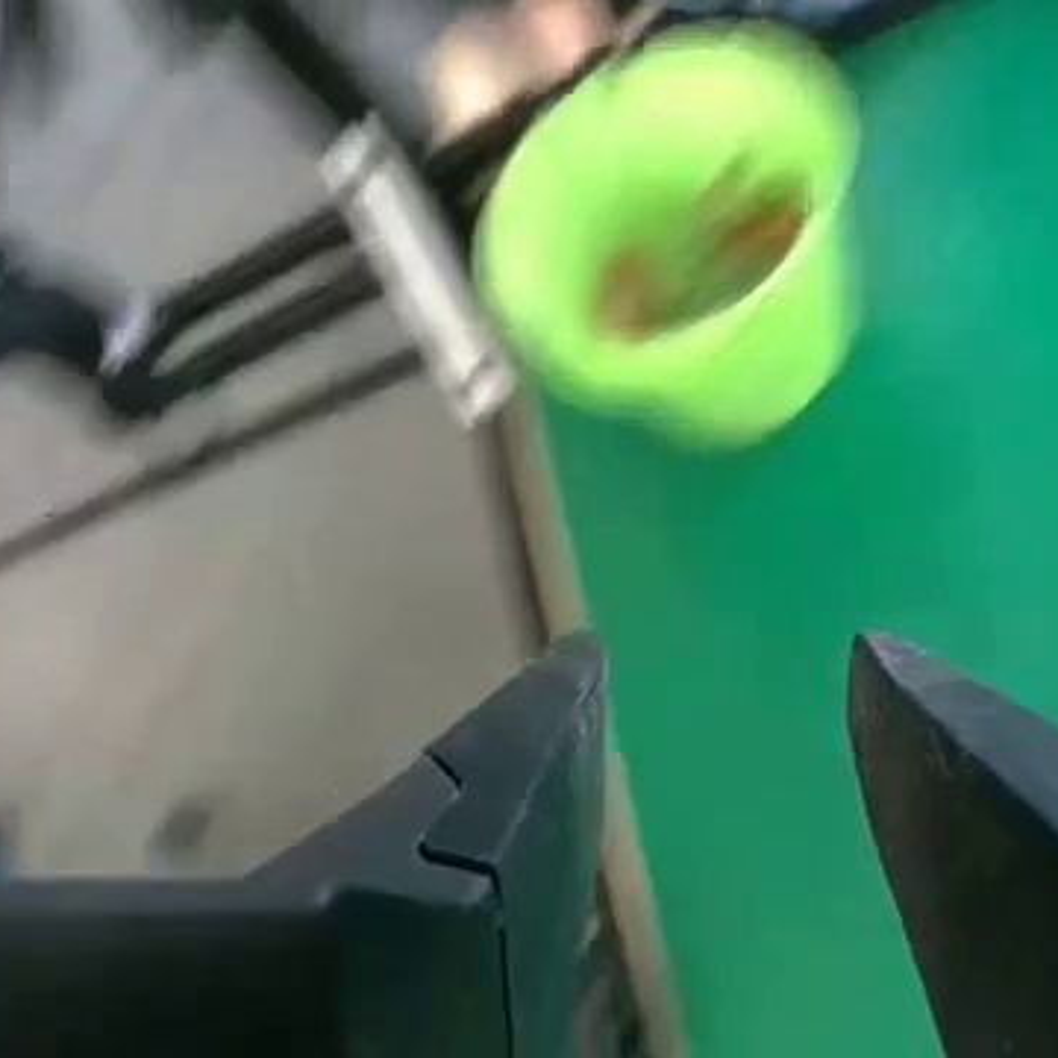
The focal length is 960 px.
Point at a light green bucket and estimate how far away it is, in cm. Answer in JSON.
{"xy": [730, 98], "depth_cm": 39.9}
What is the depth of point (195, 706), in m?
1.637
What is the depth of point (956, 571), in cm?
39.7
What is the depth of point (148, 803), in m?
1.598
